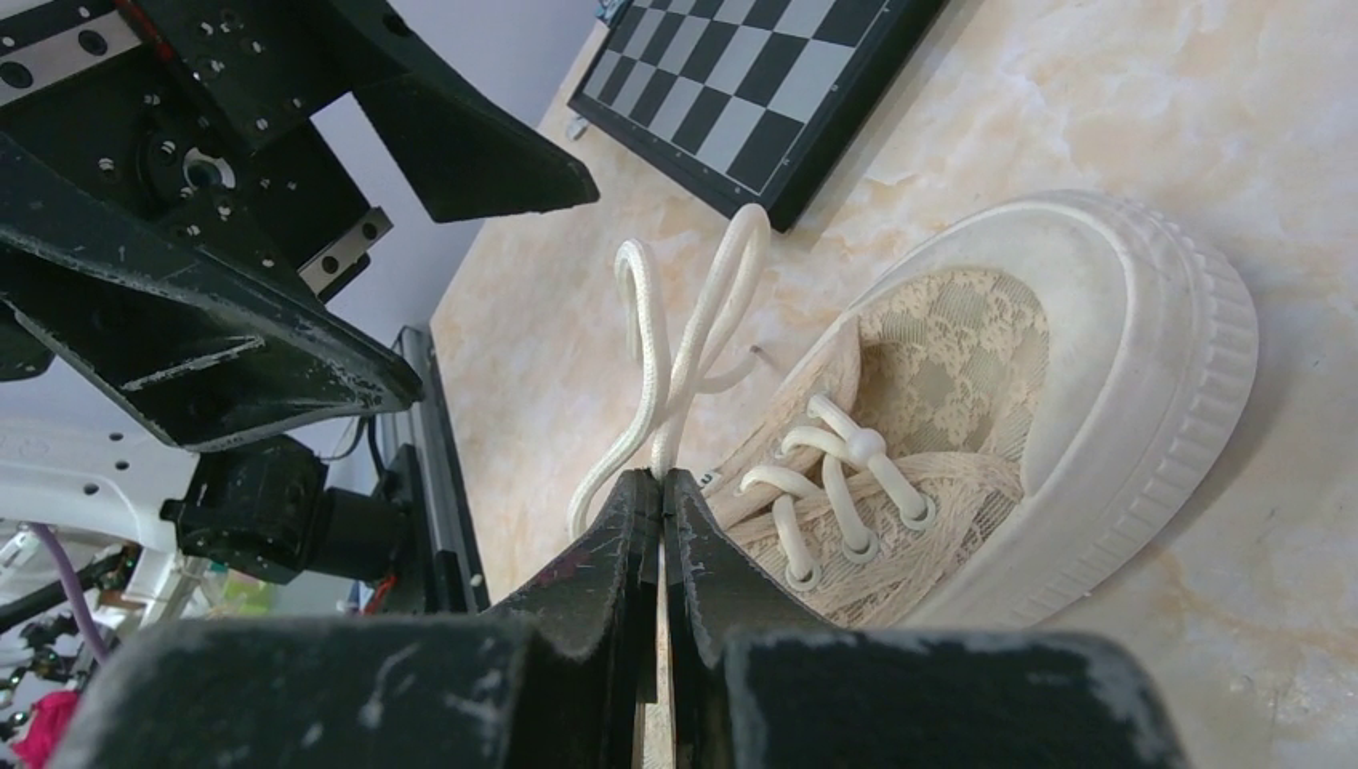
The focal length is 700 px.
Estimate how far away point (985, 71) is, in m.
0.259
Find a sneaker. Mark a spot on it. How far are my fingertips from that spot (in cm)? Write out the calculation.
Where the fingertips would meet: pixel (660, 484), depth ≈ 14.9 cm
Sneaker: pixel (987, 441), depth ≈ 16.1 cm
Ahead = object depth − fingertip depth = 16.1 − 14.9 = 1.2 cm
Right of the fingertips ≈ 7.6 cm
Down from the fingertips ≈ -0.8 cm
Distance = √(ahead² + right² + down²) = √(1.2² + 7.6² + (-0.8)²) = 7.7 cm
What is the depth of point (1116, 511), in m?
0.152
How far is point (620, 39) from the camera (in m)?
0.508
